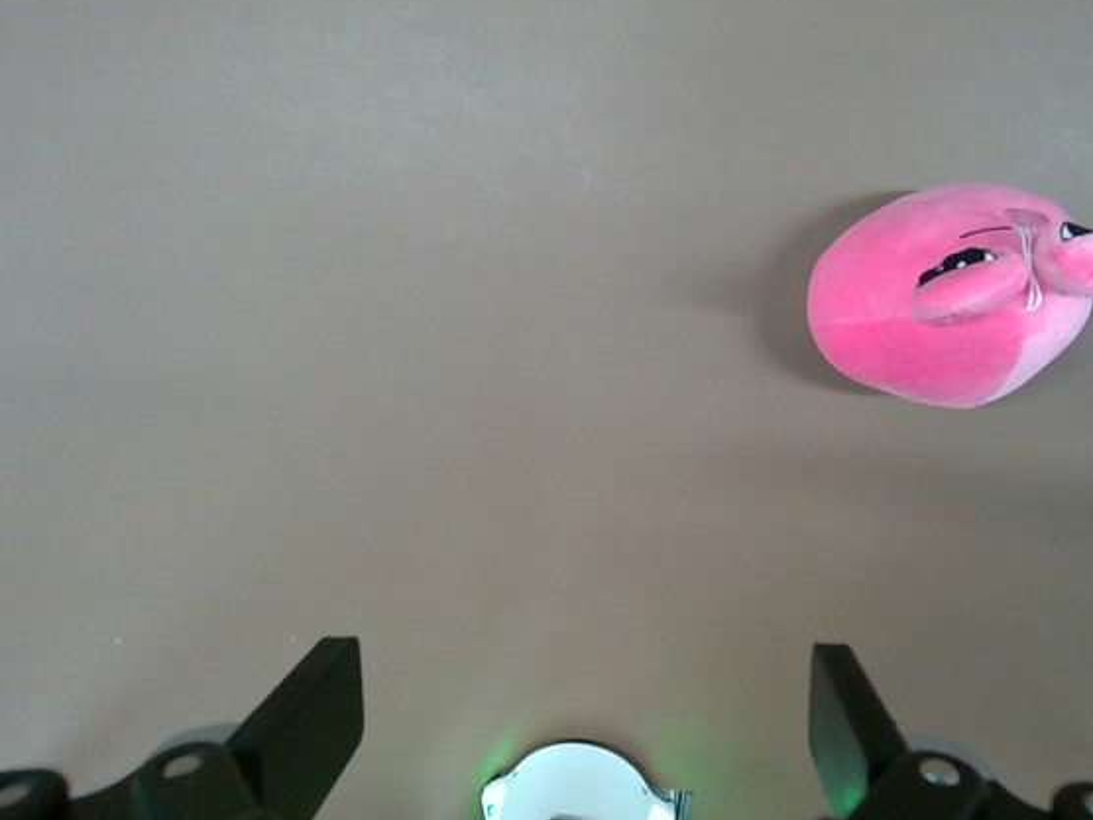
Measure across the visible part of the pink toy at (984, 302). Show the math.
True size: about 13.3 cm
Edge pixels: (898, 201), (1040, 367)
Size in the image = sqrt((1040 - 898)^2 + (367 - 201)^2) = 218 px
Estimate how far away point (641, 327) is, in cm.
59.4
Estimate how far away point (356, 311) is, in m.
0.613
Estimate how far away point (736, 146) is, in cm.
55.5
